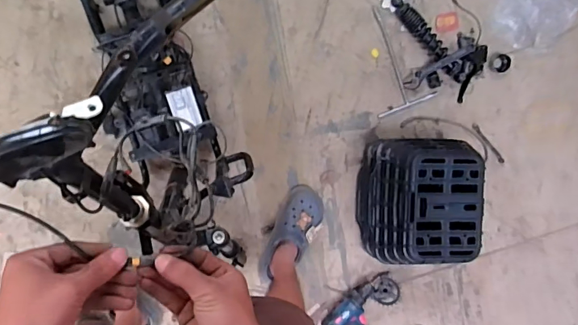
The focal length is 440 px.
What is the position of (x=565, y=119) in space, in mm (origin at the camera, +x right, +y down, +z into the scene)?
(789, -123, 1350)

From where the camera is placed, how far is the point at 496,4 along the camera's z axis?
130.0 cm

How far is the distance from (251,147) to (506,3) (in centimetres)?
81.5

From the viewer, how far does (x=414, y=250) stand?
3.471 ft

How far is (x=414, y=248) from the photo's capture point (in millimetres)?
1057

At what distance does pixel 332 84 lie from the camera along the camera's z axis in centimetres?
123.2

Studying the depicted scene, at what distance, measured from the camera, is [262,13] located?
3.907ft

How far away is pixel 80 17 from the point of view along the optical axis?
3.678 ft

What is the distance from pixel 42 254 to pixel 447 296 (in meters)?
1.21

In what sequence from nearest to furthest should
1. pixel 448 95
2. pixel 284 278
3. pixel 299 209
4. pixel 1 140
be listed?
pixel 1 140
pixel 284 278
pixel 299 209
pixel 448 95

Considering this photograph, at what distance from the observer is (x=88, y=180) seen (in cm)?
42.9

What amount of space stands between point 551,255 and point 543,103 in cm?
45.3

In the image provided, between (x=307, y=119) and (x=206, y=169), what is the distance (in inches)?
12.21

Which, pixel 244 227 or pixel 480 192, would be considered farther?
pixel 244 227

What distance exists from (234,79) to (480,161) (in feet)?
2.12

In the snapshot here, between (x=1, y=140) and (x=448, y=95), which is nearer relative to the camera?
(x=1, y=140)

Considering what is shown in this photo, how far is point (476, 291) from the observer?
1.33 metres

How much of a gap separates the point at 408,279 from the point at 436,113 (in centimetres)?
47.8

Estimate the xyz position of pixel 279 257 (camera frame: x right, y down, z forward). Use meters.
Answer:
(-0.027, 0.244, 1.128)

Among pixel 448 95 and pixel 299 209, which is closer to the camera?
pixel 299 209

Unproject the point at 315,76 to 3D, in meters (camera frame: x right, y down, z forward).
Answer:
(0.070, -0.234, 1.233)

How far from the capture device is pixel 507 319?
136.0 centimetres

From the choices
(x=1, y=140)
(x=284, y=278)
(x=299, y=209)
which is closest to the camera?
(x=1, y=140)
